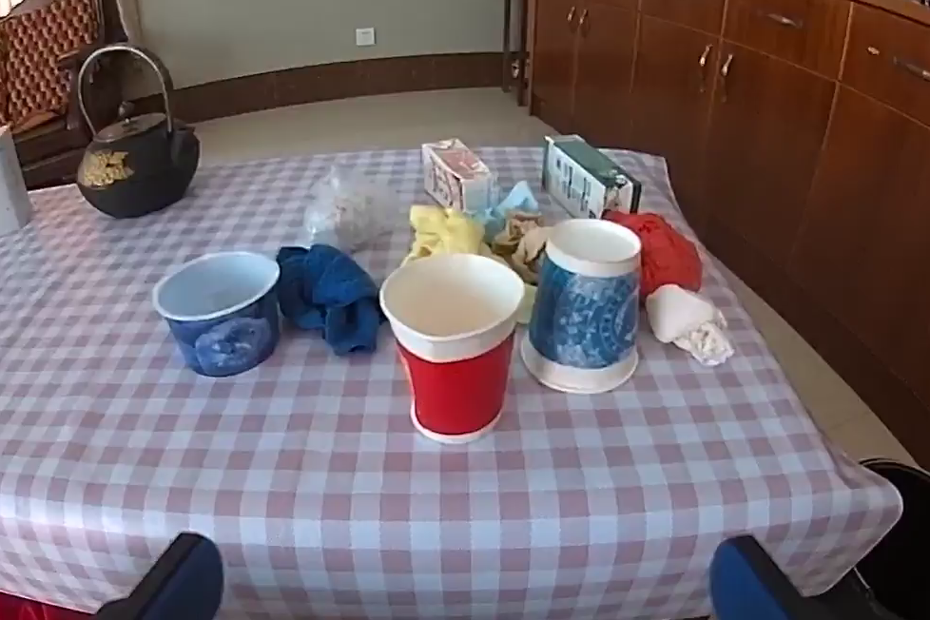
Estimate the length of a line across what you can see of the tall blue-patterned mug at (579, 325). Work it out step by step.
Actual span: about 10.1 cm
Edges: (577, 394), (584, 219)
Span in the image = sqrt((584 - 577)^2 + (394 - 219)^2) = 175 px
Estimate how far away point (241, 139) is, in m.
2.13
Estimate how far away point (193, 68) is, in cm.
223.9
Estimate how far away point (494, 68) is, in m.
2.61
